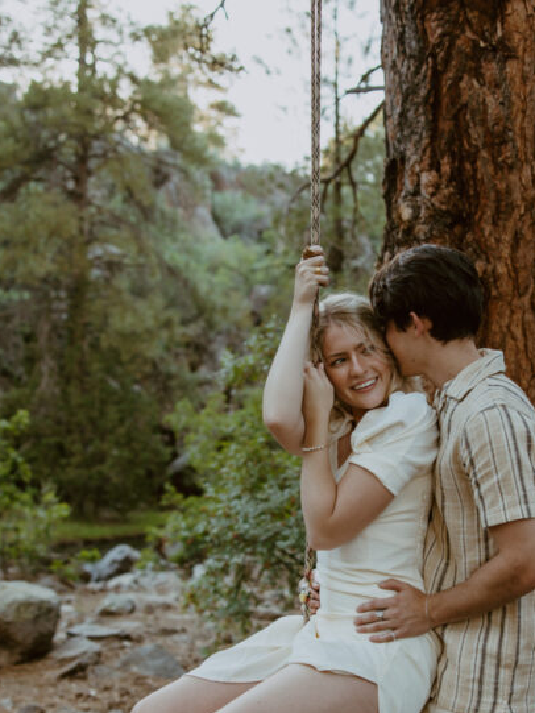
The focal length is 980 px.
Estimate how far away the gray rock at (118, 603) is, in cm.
901.6
